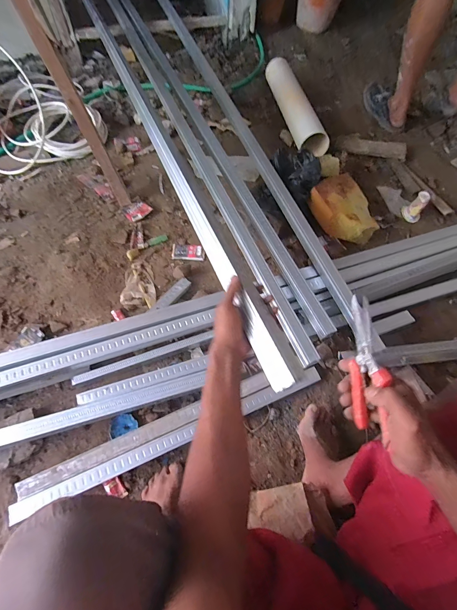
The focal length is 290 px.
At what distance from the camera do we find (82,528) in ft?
0.77

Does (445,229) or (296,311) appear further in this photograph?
(445,229)

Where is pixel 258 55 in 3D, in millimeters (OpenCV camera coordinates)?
(160, -1331, 1576)

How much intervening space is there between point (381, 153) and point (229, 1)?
1.08 meters

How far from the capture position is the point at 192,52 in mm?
1309

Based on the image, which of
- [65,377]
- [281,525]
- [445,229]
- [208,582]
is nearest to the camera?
[208,582]

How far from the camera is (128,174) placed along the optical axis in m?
1.15

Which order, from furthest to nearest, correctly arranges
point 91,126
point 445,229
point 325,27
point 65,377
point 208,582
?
1. point 325,27
2. point 445,229
3. point 91,126
4. point 65,377
5. point 208,582

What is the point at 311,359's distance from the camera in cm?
68.5

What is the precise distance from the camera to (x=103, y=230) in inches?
40.07

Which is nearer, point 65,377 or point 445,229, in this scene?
point 65,377

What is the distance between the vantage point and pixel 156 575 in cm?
24.9

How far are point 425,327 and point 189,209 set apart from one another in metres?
0.74

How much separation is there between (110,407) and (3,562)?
1.456 feet

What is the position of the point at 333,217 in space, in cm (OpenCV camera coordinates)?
(33.0, -27.6, 92.7)

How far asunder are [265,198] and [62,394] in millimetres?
816

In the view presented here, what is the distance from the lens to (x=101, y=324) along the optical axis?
0.82 meters

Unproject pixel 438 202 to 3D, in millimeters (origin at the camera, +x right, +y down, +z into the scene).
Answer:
(756, -369, 1059)

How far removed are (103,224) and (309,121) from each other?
0.88m

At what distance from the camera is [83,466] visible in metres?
0.63

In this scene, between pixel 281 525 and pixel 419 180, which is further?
pixel 419 180

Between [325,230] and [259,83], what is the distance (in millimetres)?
929

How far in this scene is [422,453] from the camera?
0.914 ft
